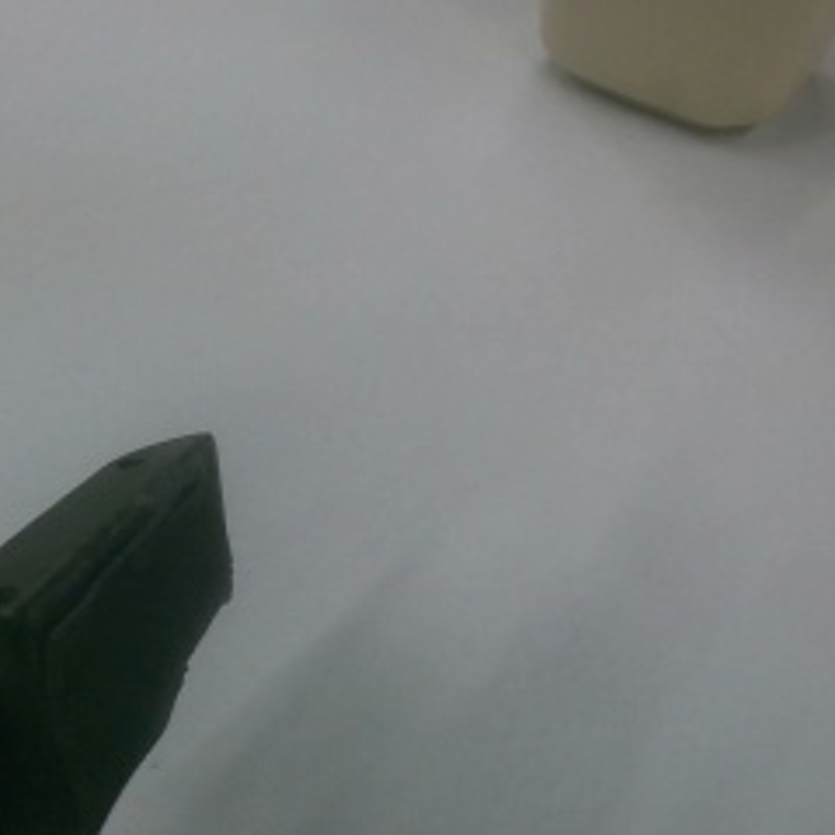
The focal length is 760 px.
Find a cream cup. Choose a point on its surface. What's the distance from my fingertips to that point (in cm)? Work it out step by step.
Where the fingertips would meet: pixel (551, 468), depth ≈ 11.4 cm
Cream cup: pixel (694, 57), depth ≈ 21.0 cm
Ahead = object depth - fingertip depth = 21.0 - 11.4 = 9.6 cm
Right of the fingertips ≈ 4.8 cm
Down from the fingertips ≈ -10.8 cm
Distance = sqrt(ahead^2 + right^2 + down^2) = sqrt(9.6^2 + 4.8^2 + (-10.8)^2) = 15.2 cm
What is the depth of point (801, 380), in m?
0.169
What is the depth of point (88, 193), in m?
0.194
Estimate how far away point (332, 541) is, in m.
0.138
